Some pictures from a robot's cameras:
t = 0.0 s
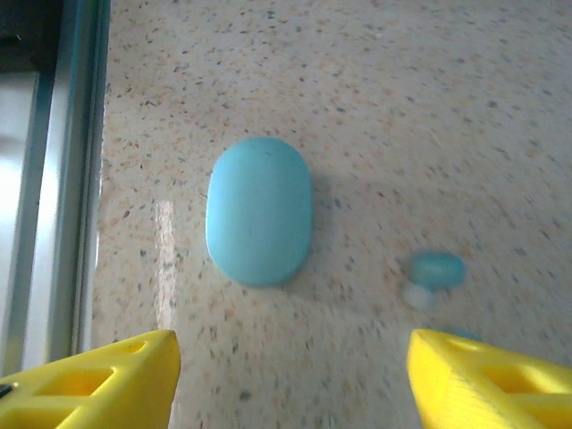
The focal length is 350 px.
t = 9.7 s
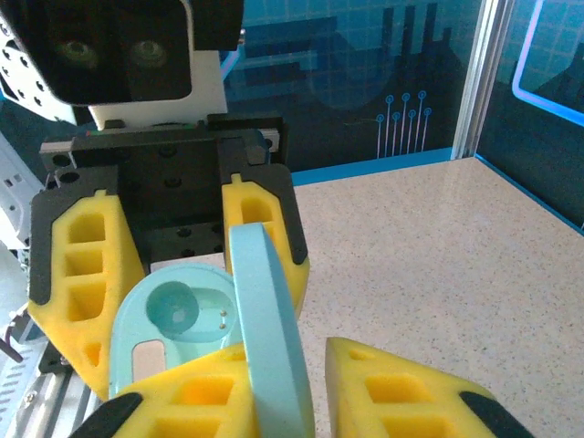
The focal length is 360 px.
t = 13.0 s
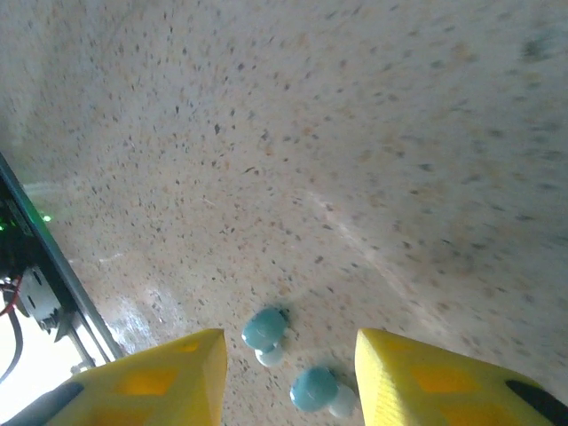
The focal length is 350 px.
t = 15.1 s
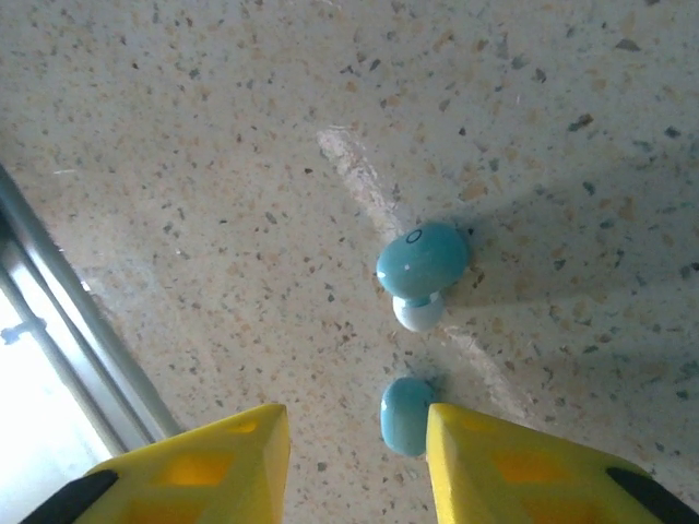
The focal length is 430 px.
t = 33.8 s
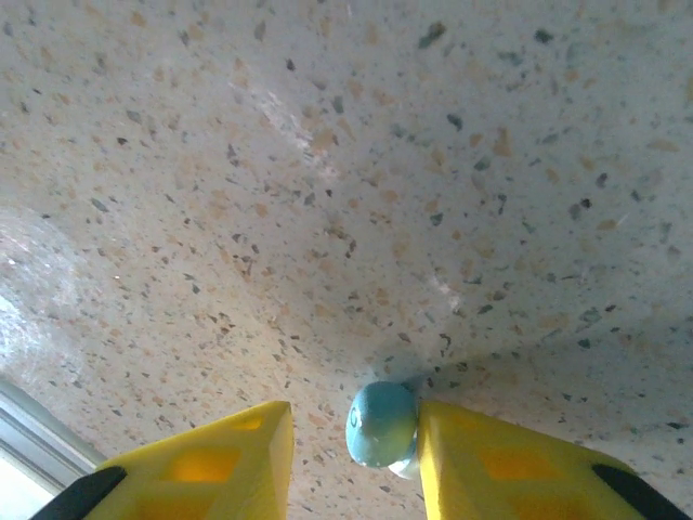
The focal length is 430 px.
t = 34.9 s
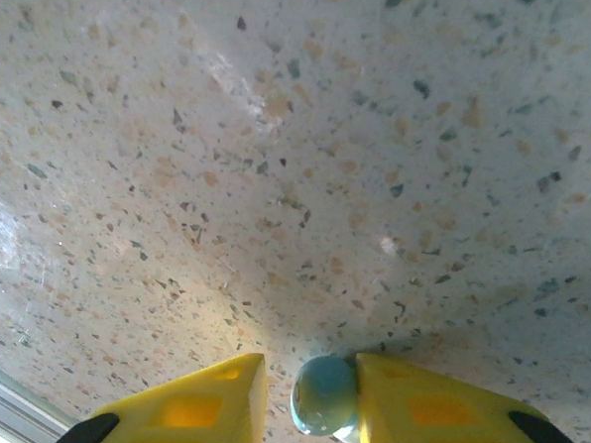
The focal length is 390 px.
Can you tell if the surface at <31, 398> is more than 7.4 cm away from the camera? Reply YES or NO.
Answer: YES.
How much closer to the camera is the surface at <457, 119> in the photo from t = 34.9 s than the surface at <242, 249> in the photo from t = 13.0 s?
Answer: 10.5 cm.
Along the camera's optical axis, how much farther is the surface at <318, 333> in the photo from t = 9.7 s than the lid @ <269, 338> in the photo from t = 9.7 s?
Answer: 38.7 cm.
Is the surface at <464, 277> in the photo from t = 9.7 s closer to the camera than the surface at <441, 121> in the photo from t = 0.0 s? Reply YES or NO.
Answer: NO.
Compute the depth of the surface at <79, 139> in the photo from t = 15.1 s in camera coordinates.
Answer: 15.9 cm.
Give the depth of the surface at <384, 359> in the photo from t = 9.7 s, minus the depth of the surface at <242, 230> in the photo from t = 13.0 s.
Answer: -8.4 cm.
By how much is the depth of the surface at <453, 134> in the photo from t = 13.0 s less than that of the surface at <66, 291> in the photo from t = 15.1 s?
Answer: 9.7 cm.
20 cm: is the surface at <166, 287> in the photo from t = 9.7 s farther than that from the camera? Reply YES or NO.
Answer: NO.
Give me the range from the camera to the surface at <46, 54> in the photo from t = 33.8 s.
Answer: 8.3 cm.
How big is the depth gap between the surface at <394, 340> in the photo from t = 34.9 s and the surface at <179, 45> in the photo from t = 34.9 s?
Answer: 2.3 cm.
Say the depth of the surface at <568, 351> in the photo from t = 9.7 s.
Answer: 41.0 cm.
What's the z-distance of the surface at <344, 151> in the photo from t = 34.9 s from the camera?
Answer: 6.5 cm.
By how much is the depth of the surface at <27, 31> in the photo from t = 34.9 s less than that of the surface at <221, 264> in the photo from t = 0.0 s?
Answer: 6.0 cm.
